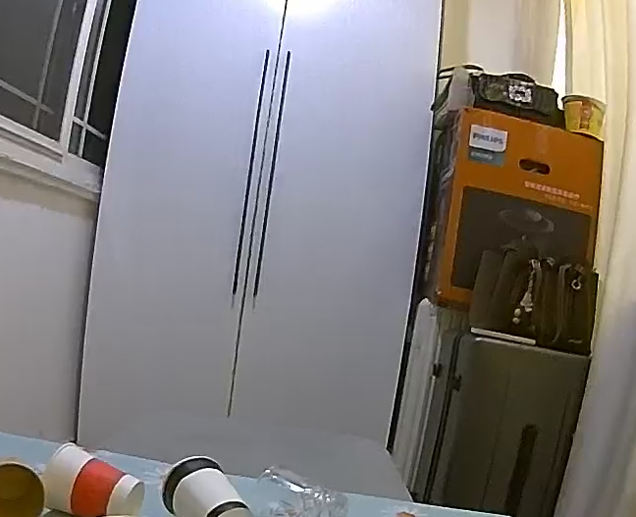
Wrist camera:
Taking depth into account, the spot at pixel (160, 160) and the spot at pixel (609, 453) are one hundred fifty centimetres apart.
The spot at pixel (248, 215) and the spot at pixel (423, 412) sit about seventy-eight centimetres from each other.
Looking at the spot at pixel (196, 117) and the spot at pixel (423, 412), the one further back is the spot at pixel (196, 117).
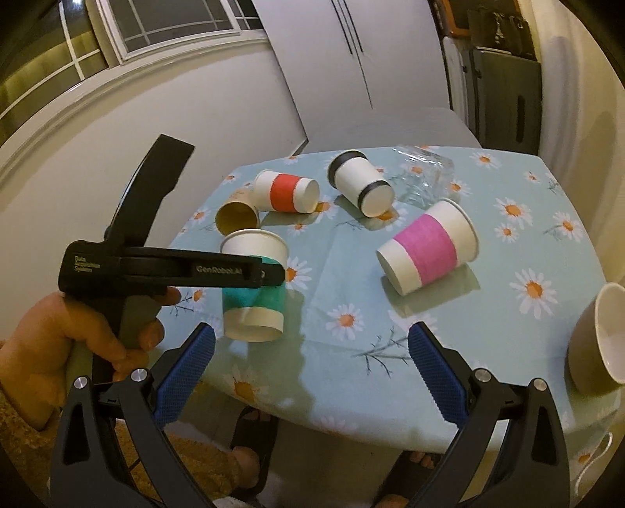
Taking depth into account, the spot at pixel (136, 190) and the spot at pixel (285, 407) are twenty-two centimetres apart.
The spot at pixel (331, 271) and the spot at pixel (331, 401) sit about fifteen centimetres from each other.
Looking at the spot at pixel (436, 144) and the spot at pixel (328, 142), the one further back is the spot at pixel (328, 142).
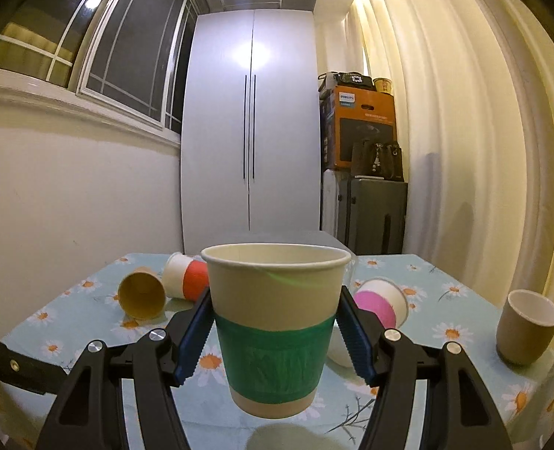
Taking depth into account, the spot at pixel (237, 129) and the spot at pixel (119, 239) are one hundred six centimetres apart.
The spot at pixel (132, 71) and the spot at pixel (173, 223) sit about one hundred six centimetres from each other.
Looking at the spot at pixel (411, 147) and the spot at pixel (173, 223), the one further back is the spot at pixel (173, 223).
